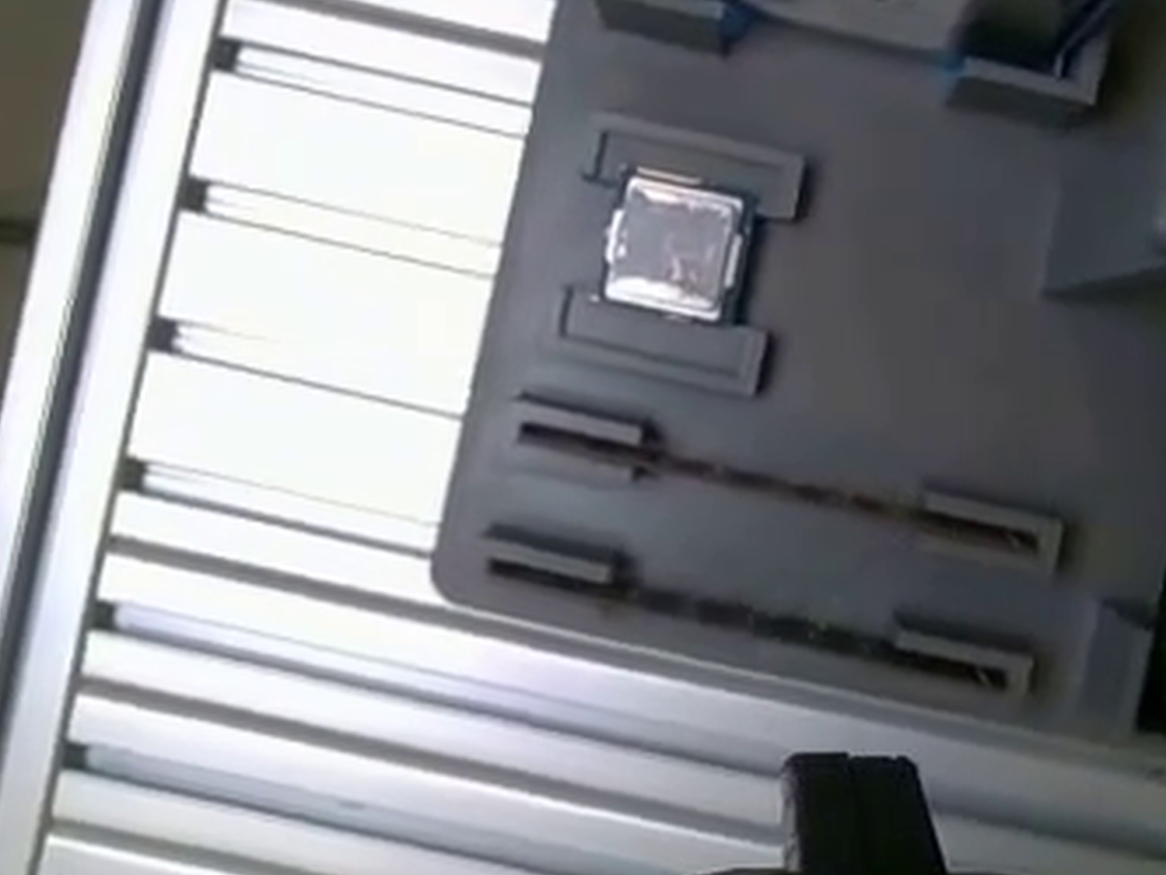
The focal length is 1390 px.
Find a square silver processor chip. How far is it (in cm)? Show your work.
Pixel: (677, 232)
Edge pixels: (607, 232), (740, 262)
Span in the image = sqrt((740 - 607)**2 + (262 - 232)**2) = 136 px
Actual span ~ 3.5 cm
Depth = focal length * actual span / span in the image = 1390 * 3.5 / 136 = 35.8 cm
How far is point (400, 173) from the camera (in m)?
0.377
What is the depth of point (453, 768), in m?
0.378
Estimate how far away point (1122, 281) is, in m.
0.311
